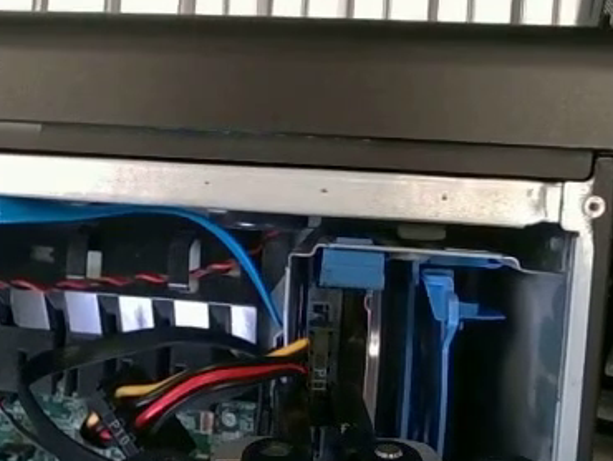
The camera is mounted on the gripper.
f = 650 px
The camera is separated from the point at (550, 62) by 15 centimetres.
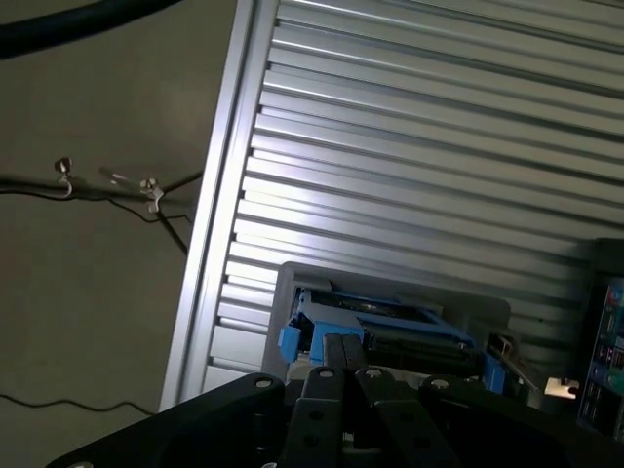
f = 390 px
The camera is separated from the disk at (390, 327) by 24 centimetres.
